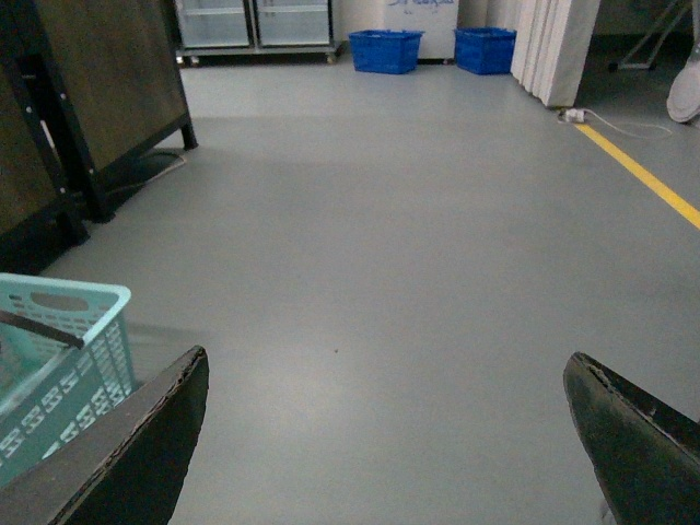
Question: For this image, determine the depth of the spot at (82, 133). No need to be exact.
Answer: 122 cm

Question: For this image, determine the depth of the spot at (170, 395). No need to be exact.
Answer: 8 cm

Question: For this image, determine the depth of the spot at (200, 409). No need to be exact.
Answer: 9 cm

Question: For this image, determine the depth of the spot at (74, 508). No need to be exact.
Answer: 6 cm

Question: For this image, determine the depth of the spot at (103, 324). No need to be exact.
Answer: 62 cm

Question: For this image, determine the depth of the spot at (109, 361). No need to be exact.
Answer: 65 cm

